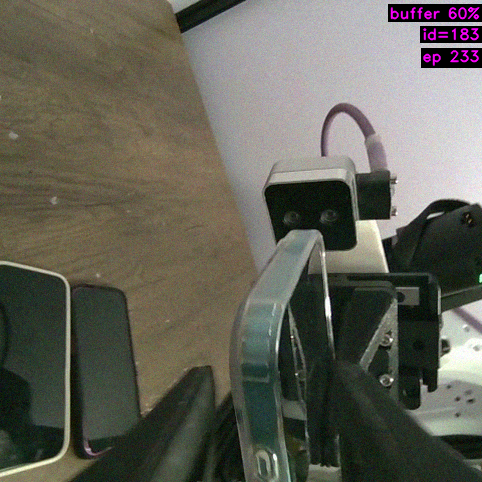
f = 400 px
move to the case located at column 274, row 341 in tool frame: Left by 0.0 cm, up by 1.7 cm and back by 0.4 cm
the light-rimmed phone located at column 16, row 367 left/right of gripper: Left
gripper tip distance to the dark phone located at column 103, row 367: 32.4 cm
